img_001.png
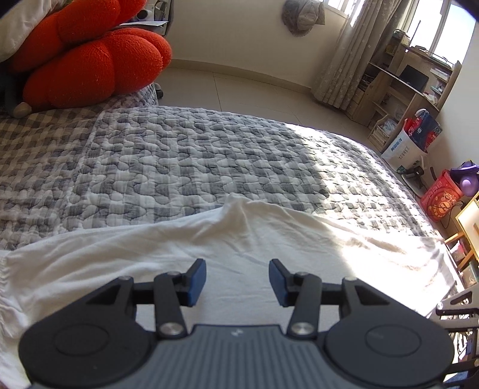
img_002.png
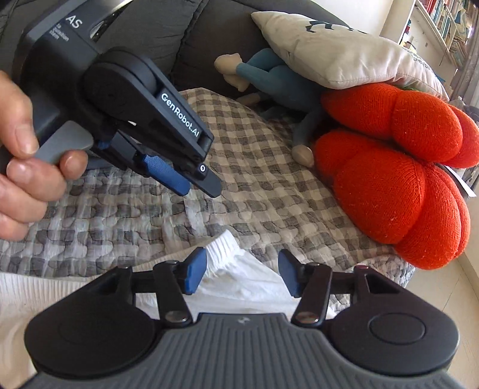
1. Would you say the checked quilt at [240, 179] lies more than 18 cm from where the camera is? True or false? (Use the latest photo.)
True.
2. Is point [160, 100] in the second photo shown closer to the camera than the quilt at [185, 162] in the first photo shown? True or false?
True.
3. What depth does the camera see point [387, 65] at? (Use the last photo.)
25.1 cm.
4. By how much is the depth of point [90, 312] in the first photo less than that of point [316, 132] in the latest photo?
39.1 cm.
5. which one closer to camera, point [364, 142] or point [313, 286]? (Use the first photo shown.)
Point [313, 286].
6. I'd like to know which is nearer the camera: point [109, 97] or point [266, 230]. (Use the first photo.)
Point [266, 230].
